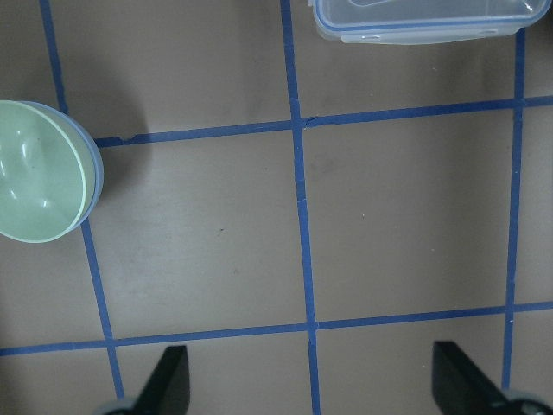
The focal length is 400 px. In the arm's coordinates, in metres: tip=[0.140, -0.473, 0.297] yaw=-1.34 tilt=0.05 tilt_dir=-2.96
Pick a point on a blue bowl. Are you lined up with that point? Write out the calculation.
Blue bowl: at (98, 177)
Spot straight below the gripper: (290, 215)
Offset right in the image: about -0.189 m
Offset up in the image: about 0.052 m
Image right, in the arm's axes = (cos(yaw), sin(yaw)) = (cos(-1.34), sin(-1.34)) = (0.229, -0.973)
Image up, in the arm's axes = (-sin(yaw), cos(yaw)) = (0.973, 0.229)
Move = offset right * image right + offset up * image up = -0.189 * (0.229, -0.973) + 0.052 * (0.973, 0.229) = (0.007, 0.196) m
New position = tip + move = (0.140, -0.473) + (0.007, 0.196) = (0.147, -0.277) m
Length of the move = sqrt(0.007^2 + 0.196^2) = 0.196 m
Lined up (within 0.02 m)? 0.196 >= 0.02, so no
